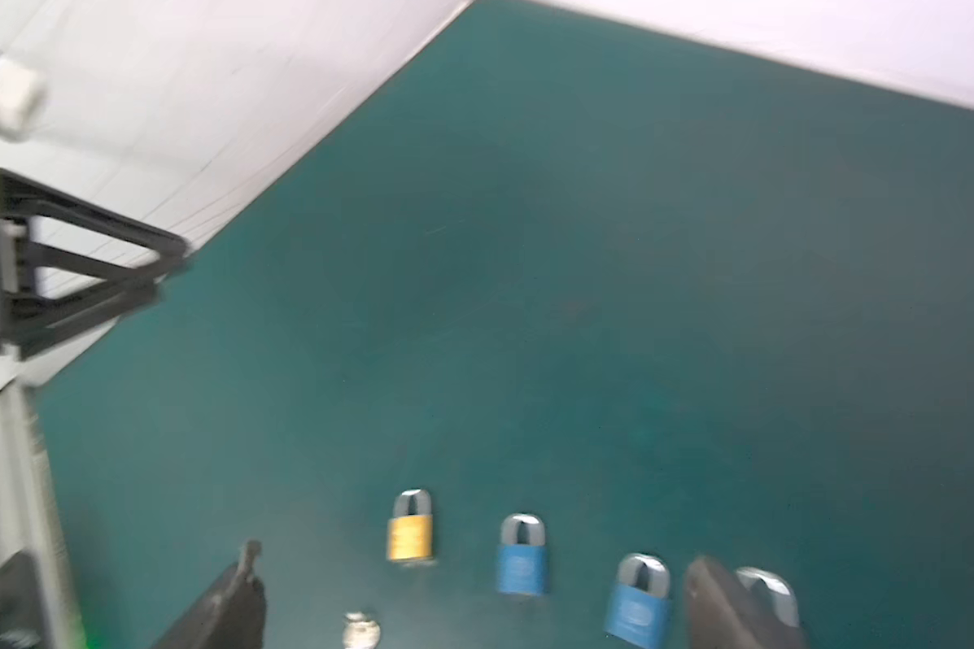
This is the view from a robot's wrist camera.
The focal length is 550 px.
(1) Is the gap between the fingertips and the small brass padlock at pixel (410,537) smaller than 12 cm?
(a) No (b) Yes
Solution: (a)
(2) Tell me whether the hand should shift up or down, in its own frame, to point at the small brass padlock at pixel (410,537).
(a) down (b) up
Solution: (a)
